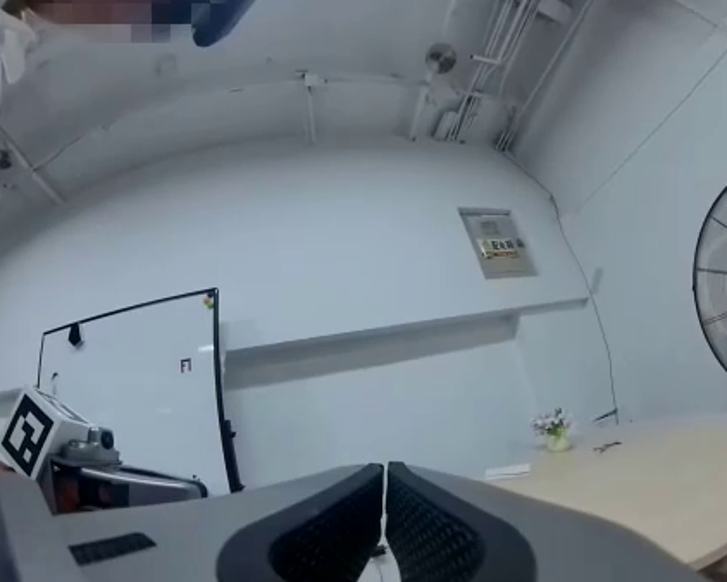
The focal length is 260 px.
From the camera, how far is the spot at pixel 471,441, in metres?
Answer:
~1.122 m
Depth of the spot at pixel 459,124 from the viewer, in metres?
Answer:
~1.953 m
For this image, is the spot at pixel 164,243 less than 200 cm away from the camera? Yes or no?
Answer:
Yes
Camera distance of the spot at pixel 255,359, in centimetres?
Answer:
~123.7 cm
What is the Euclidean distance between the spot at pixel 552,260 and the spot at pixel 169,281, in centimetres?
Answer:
~235.9 cm
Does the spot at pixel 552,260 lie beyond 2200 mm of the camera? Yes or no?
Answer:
No
